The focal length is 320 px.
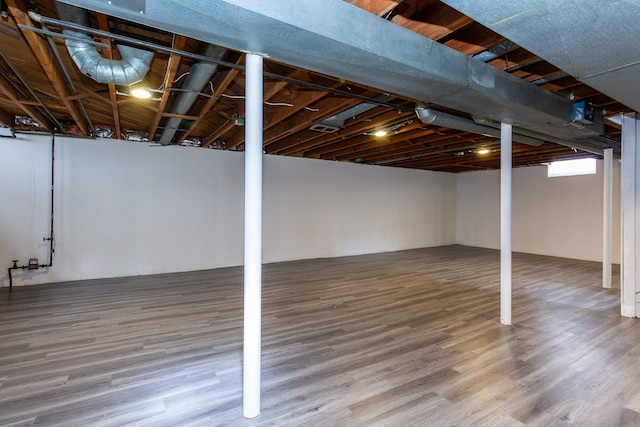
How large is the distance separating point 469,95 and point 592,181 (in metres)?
7.16

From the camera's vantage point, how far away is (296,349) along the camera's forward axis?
2.74 meters

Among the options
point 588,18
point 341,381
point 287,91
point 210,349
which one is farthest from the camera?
point 287,91

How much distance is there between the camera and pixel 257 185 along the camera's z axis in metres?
1.78

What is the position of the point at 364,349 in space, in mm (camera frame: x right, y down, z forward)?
(386, 1181, 2736)

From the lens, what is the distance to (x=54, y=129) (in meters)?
4.84

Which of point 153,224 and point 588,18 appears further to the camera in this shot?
point 153,224

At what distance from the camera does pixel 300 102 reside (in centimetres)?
343

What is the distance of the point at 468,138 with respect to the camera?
509 centimetres

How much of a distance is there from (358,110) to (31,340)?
3940 millimetres

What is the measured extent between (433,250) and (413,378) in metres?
7.15

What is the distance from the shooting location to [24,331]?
9.96 ft

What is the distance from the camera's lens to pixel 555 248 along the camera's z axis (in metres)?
7.95

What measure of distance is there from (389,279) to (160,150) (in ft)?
15.5

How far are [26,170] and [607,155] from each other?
8903 millimetres

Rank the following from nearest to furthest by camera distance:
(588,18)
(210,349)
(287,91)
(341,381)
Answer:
1. (588,18)
2. (341,381)
3. (210,349)
4. (287,91)

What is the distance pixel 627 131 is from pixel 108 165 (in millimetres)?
7387

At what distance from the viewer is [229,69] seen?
2.64 m

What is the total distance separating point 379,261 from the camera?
724 cm

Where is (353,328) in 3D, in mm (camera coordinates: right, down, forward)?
(341, 1169, 3205)

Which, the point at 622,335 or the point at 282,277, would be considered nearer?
the point at 622,335

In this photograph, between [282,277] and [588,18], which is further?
[282,277]

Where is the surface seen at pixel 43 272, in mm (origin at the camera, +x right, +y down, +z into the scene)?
(-4349, 928, 4957)
